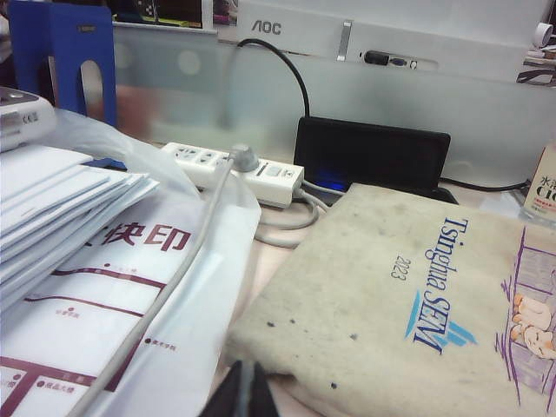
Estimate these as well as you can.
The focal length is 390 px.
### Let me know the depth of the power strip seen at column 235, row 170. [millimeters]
491 mm

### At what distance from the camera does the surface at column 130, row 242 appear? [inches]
13.5 in

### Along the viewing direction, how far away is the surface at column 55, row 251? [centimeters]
29.2 cm

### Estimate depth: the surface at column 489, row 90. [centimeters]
59.1 cm

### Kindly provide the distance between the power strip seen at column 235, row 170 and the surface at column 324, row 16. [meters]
0.417 m

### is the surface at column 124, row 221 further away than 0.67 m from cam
no

